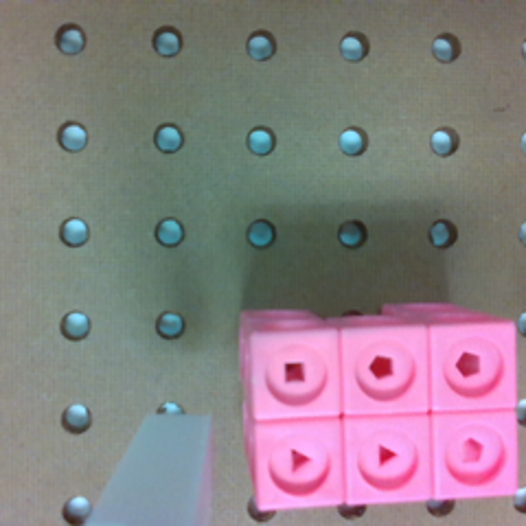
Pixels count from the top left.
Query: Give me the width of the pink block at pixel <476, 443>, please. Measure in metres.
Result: 0.018 metres
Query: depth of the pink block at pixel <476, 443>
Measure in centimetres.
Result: 15.5 centimetres
